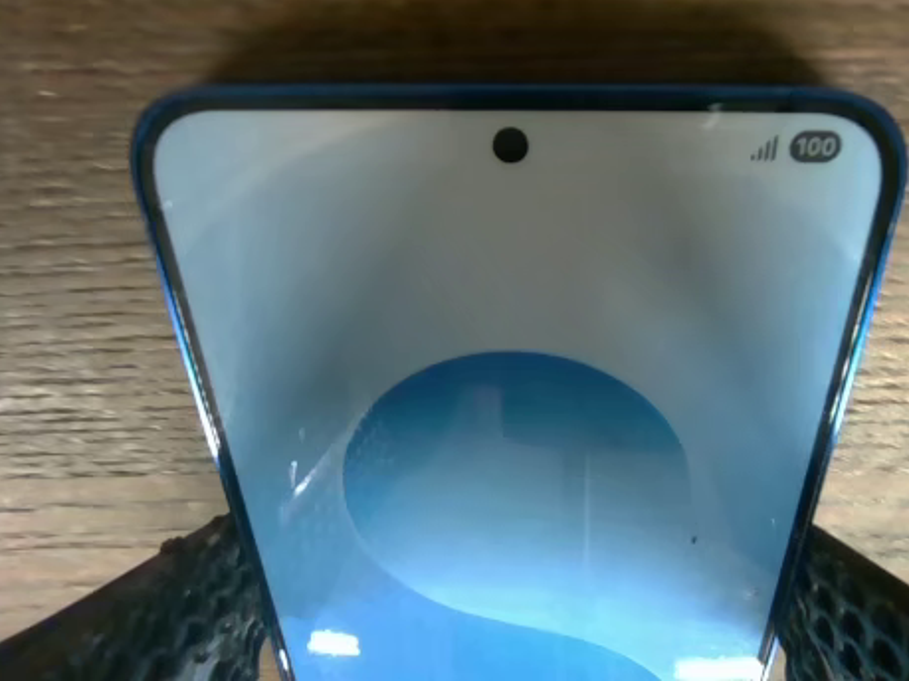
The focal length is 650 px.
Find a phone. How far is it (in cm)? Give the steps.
Location: (521, 286)
Opposite edges: (191, 383), (850, 383)
Apparent size = 850 − 191 = 659 px
Actual size ≈ 7.4 cm
Depth = focal length × actual size / apparent size = 650 × 7.4 / 659 = 7.3 cm
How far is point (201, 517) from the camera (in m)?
0.096
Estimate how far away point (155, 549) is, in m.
0.099
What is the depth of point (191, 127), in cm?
6.0
